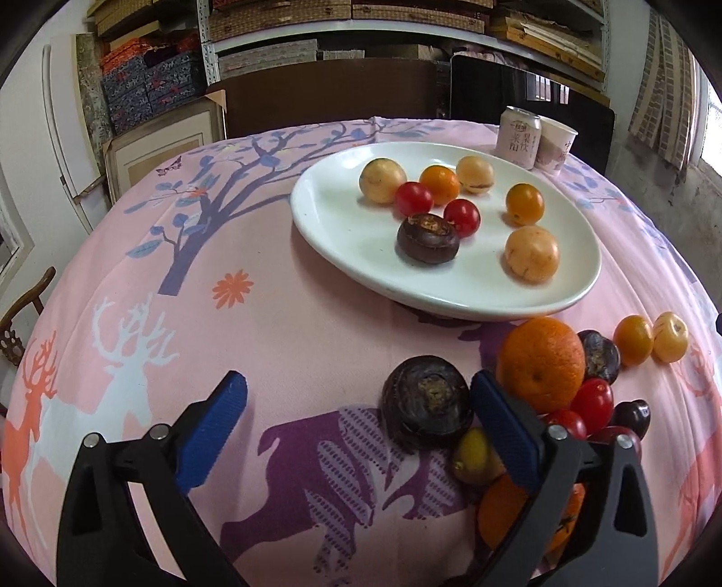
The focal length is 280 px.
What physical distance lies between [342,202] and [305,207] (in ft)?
0.170

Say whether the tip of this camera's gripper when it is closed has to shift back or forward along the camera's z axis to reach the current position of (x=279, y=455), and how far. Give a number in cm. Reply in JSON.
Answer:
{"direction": "back", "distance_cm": 2.0}

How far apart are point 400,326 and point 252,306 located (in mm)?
92

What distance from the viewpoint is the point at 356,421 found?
0.398 feet

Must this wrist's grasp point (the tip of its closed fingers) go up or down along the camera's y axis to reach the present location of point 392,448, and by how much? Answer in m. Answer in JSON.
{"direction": "down", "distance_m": 0.033}

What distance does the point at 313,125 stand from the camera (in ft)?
1.444

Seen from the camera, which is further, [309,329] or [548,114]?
[548,114]

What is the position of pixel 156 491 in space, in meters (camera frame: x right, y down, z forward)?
(-0.049, 0.047, 0.041)

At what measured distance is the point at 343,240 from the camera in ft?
0.631

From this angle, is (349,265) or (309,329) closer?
(349,265)

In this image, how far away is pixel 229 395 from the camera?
0.322 feet

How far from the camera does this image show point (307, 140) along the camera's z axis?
0.375m

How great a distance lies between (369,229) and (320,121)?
3.073ft

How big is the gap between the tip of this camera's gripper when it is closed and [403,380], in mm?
27

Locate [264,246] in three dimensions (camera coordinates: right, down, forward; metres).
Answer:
(-0.072, -0.040, 0.205)

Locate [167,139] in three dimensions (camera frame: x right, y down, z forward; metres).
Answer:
(-0.759, -0.635, 0.782)

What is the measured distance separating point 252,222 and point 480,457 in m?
0.237

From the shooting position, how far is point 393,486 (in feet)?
0.329

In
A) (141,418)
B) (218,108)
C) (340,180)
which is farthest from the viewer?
(218,108)

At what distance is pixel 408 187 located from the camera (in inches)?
7.89

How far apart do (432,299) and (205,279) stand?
163 millimetres

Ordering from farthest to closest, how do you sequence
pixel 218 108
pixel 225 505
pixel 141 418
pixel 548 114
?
pixel 548 114
pixel 218 108
pixel 141 418
pixel 225 505

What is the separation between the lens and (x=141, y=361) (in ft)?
0.455

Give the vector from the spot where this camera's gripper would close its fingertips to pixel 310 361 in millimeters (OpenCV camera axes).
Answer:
(-24, -1, 12)

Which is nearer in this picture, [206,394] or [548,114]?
[206,394]

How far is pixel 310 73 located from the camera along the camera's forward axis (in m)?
0.767

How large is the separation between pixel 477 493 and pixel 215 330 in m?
0.170
